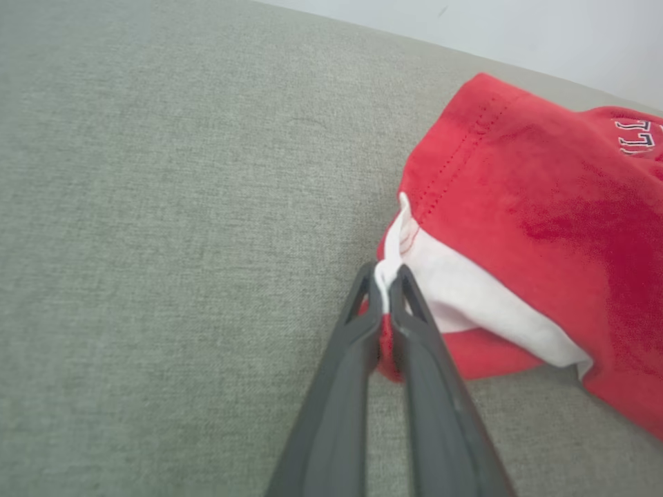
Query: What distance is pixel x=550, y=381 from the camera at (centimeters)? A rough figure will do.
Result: It's about 13 cm away.
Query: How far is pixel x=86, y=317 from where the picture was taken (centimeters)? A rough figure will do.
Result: 12 cm from the camera.
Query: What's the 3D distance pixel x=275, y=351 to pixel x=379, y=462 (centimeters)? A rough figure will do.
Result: Estimated: 5 cm.
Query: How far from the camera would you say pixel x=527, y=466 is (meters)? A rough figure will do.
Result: It's 0.11 m away.
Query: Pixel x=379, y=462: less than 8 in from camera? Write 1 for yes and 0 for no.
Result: 1
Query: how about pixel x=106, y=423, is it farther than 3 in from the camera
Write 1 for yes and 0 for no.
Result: 1
